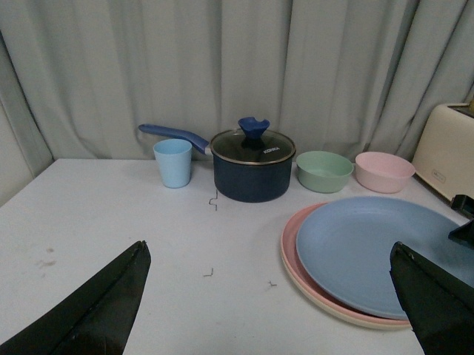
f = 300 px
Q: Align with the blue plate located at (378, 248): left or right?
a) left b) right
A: b
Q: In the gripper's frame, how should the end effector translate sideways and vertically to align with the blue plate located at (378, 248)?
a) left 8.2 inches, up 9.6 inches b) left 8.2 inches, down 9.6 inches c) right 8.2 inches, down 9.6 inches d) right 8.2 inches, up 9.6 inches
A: c
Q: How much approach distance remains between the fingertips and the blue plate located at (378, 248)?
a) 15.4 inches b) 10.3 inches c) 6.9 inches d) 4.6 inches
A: b
